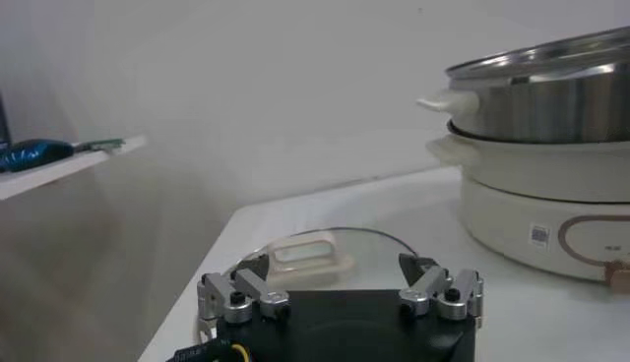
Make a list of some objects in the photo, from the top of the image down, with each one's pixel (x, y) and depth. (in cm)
- stainless steel steamer pot: [575, 90]; 25.9 cm
- white electric cooker: [539, 136]; 28.9 cm
- blue shiny object: [30, 153]; 47.3 cm
- white wall shelf: [11, 184]; 38.9 cm

